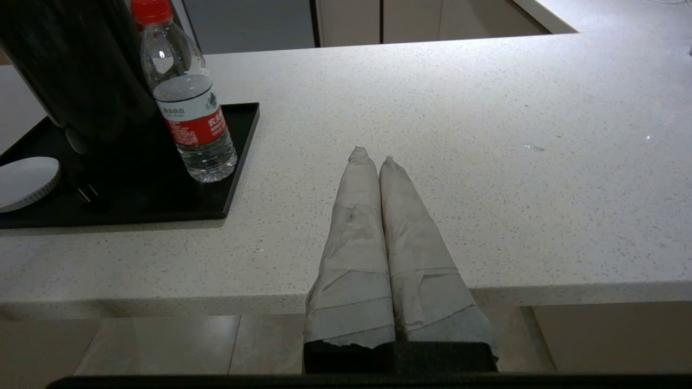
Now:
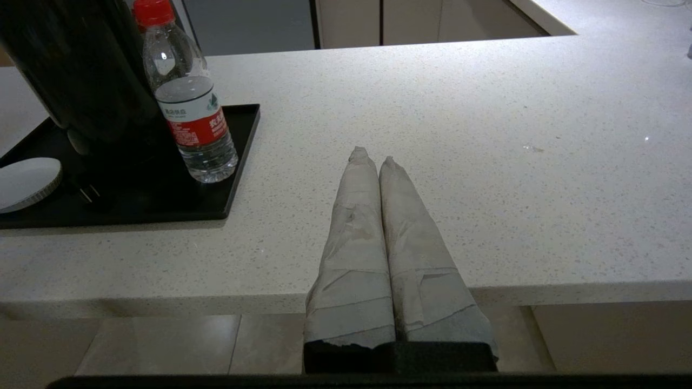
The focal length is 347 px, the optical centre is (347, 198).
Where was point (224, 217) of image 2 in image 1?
[223, 217]
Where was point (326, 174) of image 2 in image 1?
[326, 173]
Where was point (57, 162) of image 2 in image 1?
[55, 161]
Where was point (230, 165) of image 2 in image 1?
[229, 164]
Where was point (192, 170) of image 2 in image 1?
[191, 170]
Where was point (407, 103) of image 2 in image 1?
[408, 102]
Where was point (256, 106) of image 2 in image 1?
[255, 104]
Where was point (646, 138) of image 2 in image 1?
[648, 137]
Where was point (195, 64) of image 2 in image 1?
[193, 62]
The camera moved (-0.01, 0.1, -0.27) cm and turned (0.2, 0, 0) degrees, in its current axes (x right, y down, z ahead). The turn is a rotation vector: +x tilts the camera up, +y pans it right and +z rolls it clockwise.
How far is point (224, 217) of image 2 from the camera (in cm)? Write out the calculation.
In image 1: (223, 217)
Lens distortion: small
Corrected for the turn = (223, 217) rotated by (-0.2, 0, 0) degrees = (223, 218)
Shift in x = 223 - 224 = -1 px, too small to triangulate
Depth ≈ 38.7 cm
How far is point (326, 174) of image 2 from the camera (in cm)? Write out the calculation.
In image 1: (326, 173)
Lens distortion: small
Corrected for the turn = (326, 173) rotated by (-0.2, 0, 0) degrees = (326, 174)
Shift in x = 326 - 326 = 0 px, too small to triangulate
Depth ≈ 43.4 cm
